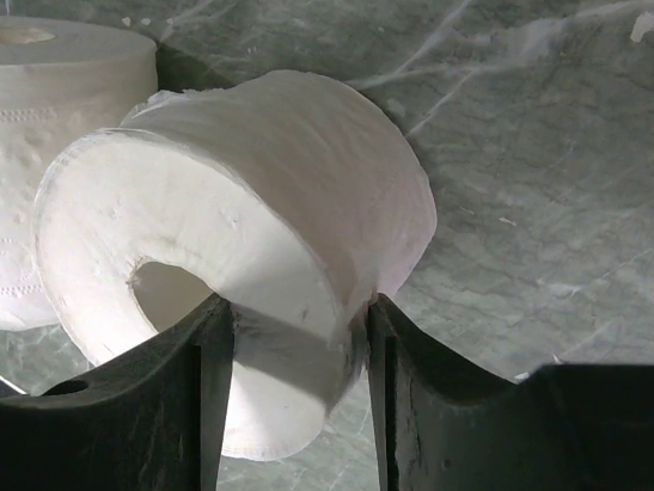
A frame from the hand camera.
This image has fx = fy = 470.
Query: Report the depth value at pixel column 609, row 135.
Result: The scene depth at pixel column 609, row 135 is 17.0 centimetres.
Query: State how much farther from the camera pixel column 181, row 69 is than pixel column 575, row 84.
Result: Along the depth axis, pixel column 181, row 69 lies beyond pixel column 575, row 84 by 5.0 centimetres.
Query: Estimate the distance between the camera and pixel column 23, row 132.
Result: In this image, the depth of pixel column 23, row 132 is roughly 14.3 centimetres.
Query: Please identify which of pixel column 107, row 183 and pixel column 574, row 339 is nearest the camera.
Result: Between pixel column 107, row 183 and pixel column 574, row 339, the one that comes first in depth is pixel column 107, row 183.
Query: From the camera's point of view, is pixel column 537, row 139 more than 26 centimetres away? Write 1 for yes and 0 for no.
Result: 0
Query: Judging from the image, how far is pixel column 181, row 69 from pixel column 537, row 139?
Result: From pixel column 181, row 69 to pixel column 537, row 139 it is 15.8 centimetres.
